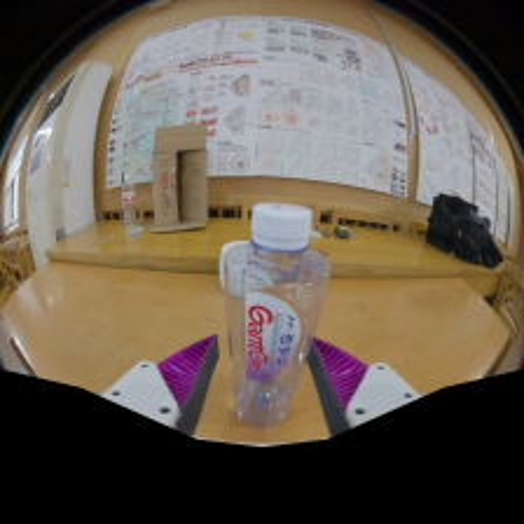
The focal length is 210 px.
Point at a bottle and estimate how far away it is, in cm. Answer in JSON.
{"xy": [274, 284], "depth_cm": 9.9}
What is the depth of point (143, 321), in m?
0.328
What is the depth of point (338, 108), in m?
0.718
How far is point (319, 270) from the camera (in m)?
0.108
